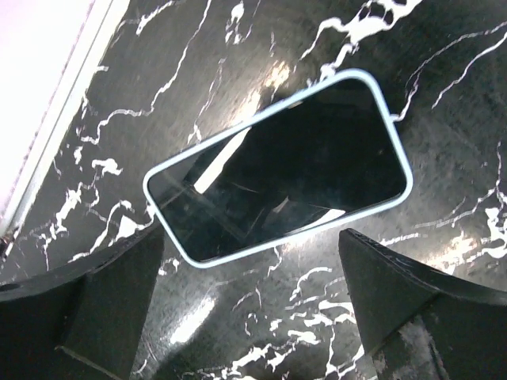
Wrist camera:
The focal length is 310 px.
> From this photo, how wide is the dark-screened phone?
7.4 centimetres
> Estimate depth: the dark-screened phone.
17.5 centimetres
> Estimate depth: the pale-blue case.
15.2 centimetres
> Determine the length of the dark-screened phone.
15.3 centimetres
